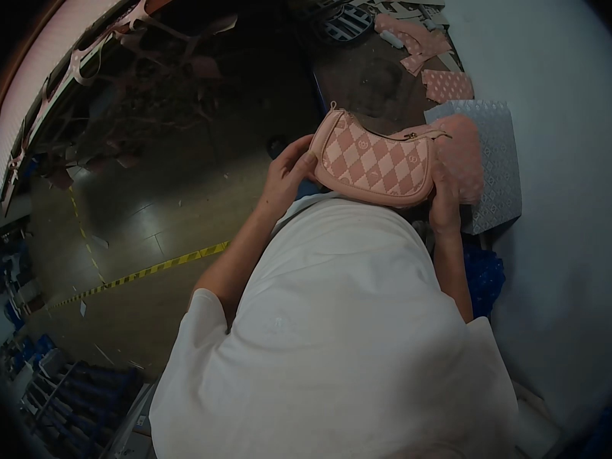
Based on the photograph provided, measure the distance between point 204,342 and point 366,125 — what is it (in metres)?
0.746

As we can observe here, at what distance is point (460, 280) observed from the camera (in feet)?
1.082

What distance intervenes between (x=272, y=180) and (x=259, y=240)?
9.6cm

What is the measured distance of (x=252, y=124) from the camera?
3.915 ft

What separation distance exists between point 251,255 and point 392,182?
0.243 m

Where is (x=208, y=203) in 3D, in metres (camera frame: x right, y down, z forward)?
(-0.584, -0.159, 1.317)

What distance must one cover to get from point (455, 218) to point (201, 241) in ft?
4.725

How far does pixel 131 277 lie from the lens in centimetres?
154.2

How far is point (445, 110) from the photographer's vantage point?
54.9 cm

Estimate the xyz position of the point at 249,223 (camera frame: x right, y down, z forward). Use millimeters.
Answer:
(-88, -9, 361)

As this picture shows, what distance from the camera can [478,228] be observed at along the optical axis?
604 mm

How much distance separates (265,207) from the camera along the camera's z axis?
357mm

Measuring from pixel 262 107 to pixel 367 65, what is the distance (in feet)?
2.389

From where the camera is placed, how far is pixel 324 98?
27.52 inches

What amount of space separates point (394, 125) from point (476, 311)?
2.327ft

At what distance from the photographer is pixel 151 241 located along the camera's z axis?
145.4cm

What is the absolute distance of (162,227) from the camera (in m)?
1.395

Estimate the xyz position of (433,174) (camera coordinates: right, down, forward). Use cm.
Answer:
(19.5, -8.7, 31.5)
